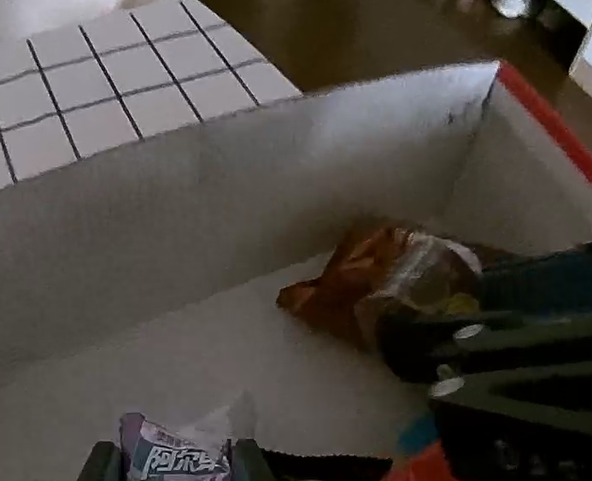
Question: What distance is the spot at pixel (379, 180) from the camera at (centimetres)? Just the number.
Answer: 30.2

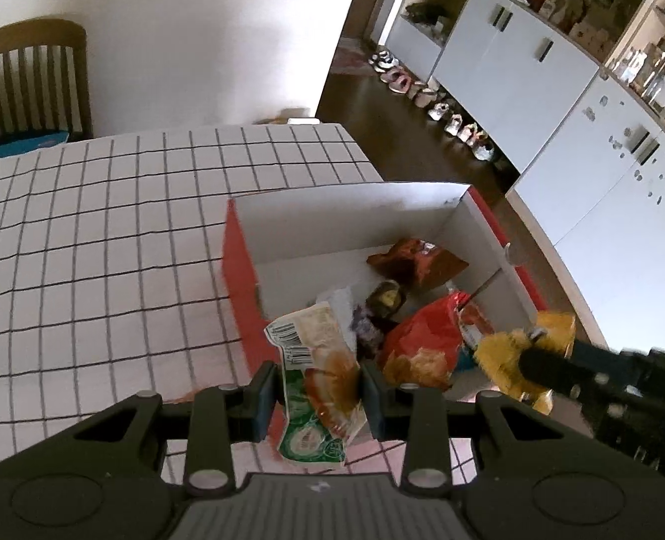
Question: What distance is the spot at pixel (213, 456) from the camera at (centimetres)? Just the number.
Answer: 6.5

